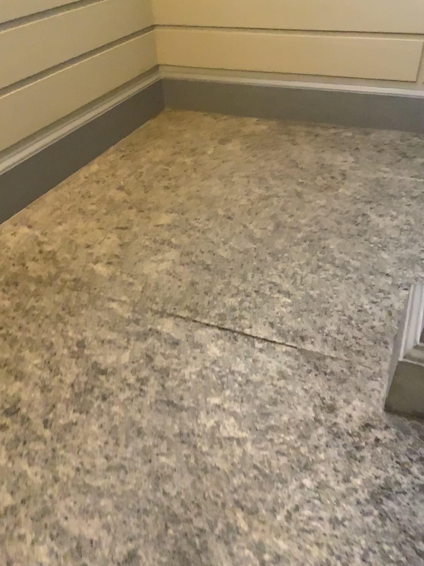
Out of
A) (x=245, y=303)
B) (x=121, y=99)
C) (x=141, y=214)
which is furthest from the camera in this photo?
(x=121, y=99)

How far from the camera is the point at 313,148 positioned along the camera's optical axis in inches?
133

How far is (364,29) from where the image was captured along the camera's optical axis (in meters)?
3.25

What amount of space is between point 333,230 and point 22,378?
5.52 feet

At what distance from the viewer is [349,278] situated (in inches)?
85.9

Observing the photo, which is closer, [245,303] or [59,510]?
[59,510]

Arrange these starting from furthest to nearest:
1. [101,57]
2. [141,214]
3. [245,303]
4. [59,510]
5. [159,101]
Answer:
[159,101] > [101,57] > [141,214] > [245,303] > [59,510]

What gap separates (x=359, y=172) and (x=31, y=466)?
8.27 feet

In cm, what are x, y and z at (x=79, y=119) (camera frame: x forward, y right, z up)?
(320, -90, 107)

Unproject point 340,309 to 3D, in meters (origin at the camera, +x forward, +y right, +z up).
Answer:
(2.02, 0.56, -0.14)

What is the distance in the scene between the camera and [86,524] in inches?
53.5

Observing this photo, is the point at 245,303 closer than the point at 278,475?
No

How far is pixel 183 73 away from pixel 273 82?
0.79 metres

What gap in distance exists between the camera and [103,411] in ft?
5.46

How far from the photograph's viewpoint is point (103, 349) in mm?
1903

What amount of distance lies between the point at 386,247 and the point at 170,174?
150 centimetres

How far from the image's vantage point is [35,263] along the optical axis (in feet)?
7.95

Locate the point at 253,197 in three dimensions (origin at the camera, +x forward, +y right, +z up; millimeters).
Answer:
(2850, 261, 487)

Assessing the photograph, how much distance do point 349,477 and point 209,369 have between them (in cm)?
62

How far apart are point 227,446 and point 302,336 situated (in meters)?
0.58

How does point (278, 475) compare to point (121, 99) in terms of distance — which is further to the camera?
point (121, 99)

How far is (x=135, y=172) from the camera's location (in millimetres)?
3201

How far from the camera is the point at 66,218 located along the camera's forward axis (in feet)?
9.04
